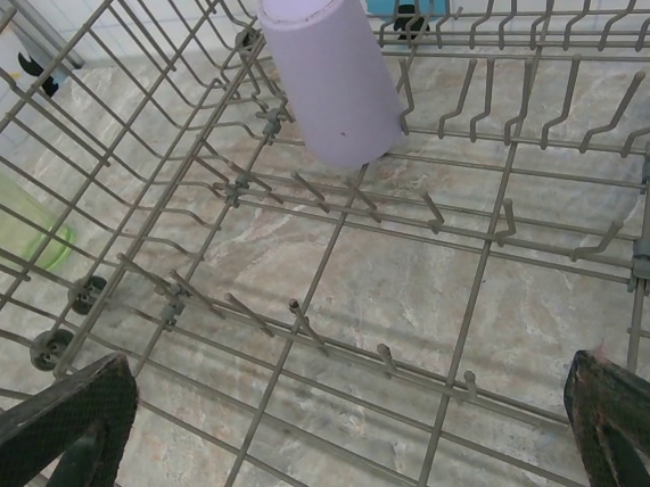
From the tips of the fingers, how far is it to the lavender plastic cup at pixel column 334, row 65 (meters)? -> Approximately 0.221 m
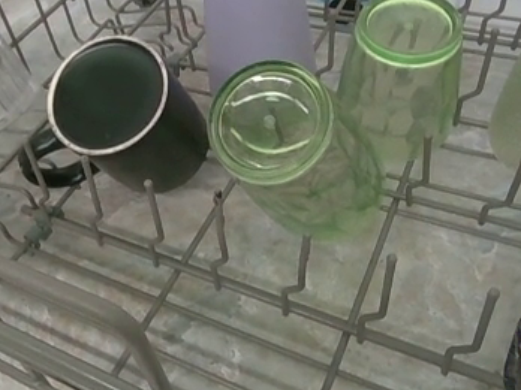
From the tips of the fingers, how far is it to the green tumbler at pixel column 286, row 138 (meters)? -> Approximately 0.180 m
